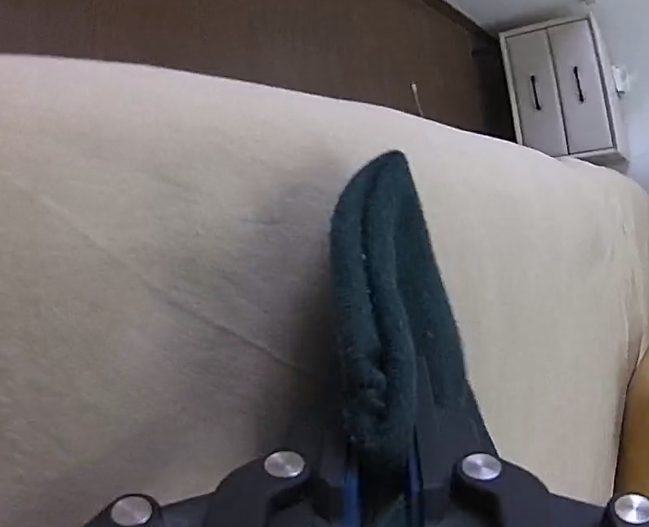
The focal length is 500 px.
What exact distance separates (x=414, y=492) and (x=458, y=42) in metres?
1.63

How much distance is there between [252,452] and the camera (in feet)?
0.39

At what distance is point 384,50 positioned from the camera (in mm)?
1135

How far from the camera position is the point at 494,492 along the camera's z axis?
6.8cm

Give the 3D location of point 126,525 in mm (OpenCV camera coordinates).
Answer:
(-30, 38, 62)

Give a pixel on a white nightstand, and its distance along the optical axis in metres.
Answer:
(557, 90), 1.384 metres

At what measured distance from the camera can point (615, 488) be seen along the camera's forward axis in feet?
1.86

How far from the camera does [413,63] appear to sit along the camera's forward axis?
123.9 cm

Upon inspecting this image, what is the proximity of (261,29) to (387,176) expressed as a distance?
2.669 ft

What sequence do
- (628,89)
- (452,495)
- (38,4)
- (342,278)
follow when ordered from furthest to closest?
(628,89)
(38,4)
(342,278)
(452,495)

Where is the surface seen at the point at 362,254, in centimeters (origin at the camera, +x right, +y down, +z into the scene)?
(0.9, -0.2, 11.6)

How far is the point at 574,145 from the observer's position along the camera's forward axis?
1.38m

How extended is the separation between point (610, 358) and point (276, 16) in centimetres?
79.4

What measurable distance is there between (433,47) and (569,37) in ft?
1.52

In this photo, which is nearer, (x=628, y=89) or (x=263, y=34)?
(x=263, y=34)

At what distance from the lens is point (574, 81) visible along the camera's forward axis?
1.34 metres

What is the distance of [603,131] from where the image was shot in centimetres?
130.8

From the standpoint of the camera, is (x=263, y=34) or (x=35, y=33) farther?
(x=263, y=34)
